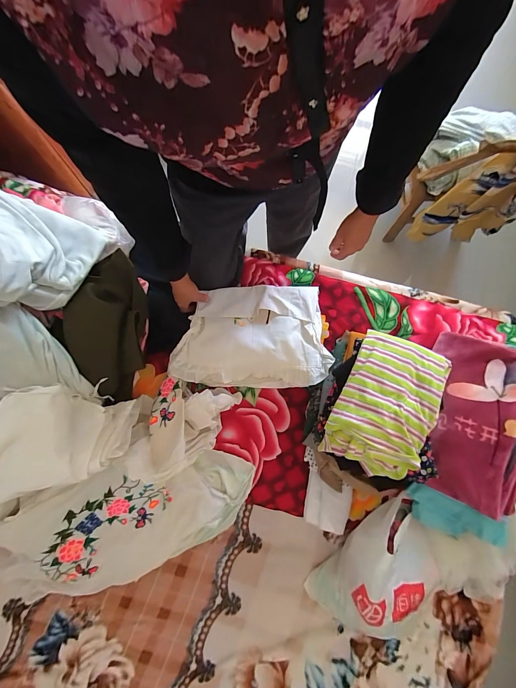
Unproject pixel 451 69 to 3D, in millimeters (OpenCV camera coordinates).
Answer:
(222, -315, 327)

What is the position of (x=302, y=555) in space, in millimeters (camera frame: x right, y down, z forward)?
(115, 546, 733)

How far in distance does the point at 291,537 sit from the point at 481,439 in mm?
506

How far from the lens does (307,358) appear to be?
0.686 metres

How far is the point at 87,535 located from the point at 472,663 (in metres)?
0.937

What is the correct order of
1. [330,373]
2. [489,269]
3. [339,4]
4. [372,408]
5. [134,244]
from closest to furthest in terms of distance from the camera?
[339,4], [372,408], [330,373], [134,244], [489,269]

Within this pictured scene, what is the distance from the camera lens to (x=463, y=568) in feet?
1.952

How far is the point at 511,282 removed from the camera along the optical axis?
1352mm

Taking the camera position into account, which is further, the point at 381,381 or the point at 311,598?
the point at 311,598

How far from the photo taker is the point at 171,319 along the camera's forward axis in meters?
0.790

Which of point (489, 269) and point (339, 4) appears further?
point (489, 269)

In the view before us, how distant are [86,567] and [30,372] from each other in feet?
1.478

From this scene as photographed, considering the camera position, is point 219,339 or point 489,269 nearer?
point 219,339

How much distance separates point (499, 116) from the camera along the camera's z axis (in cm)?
98.0

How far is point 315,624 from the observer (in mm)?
690

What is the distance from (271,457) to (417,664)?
58.2 cm

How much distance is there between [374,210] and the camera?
0.477 meters

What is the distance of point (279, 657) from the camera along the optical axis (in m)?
0.676

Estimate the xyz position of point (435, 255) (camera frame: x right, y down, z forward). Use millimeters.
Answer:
(888, -443, 1423)

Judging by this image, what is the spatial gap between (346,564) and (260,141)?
2.603ft

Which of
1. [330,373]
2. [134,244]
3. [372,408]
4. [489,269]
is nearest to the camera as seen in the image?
[372,408]

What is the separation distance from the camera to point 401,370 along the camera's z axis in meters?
0.548

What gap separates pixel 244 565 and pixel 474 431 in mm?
626
